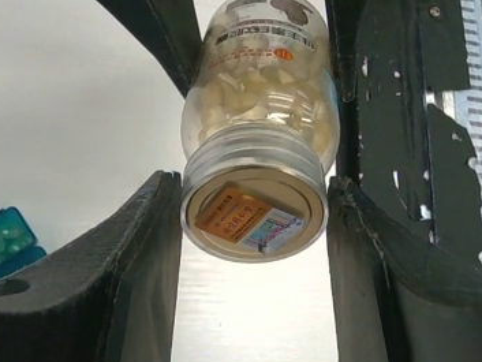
**Question:** What is the remaining forward travel for the fingers to reach the vial at [260, 126] (centimeters)?
**Answer:** about 1.0 centimetres

**Question:** Sideways, where's the vial at [260, 126] compared to the fingertips (centimeters)?
**Answer:** right by 0.2 centimetres

